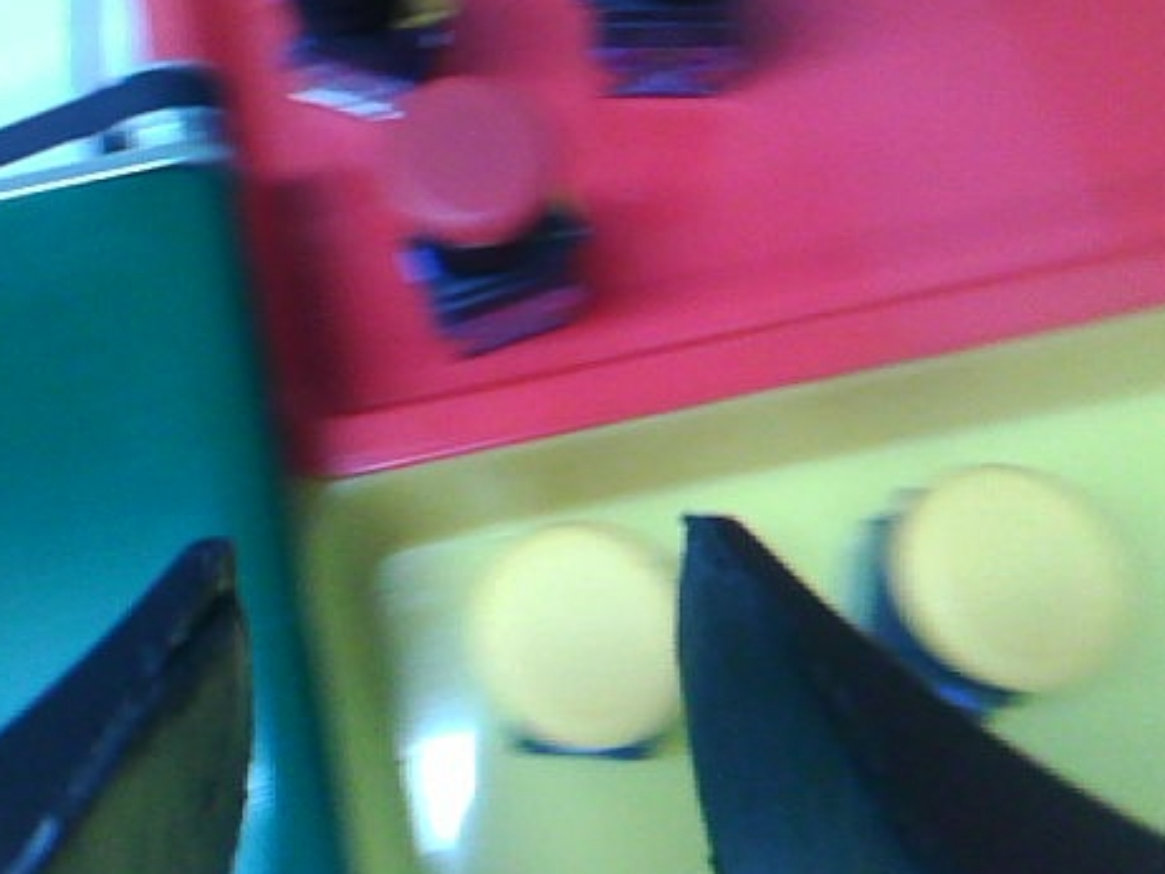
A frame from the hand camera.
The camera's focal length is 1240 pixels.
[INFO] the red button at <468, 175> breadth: 3.4 cm
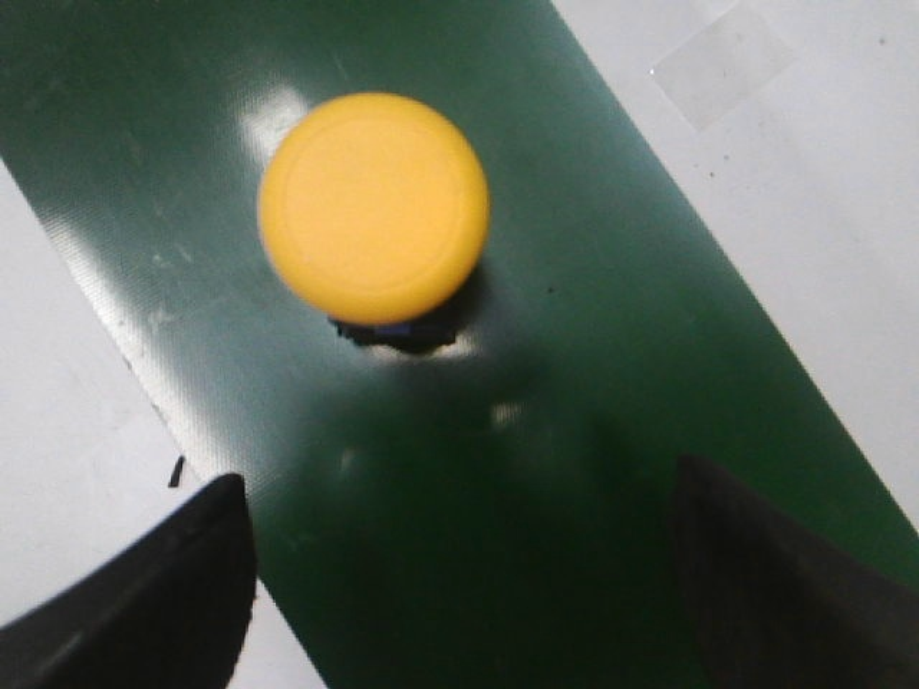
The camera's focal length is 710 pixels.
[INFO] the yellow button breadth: 3.6 cm
